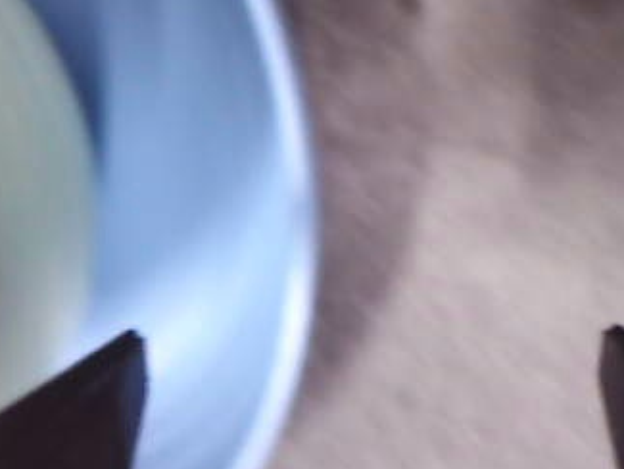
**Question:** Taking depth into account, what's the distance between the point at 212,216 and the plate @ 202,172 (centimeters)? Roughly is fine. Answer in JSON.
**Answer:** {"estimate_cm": 1}

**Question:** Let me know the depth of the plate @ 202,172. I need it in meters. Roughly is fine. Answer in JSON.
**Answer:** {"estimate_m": 0.18}

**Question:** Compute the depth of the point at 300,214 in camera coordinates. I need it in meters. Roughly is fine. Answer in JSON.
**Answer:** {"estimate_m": 0.15}

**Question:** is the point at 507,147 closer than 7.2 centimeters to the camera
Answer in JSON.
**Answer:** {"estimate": false}

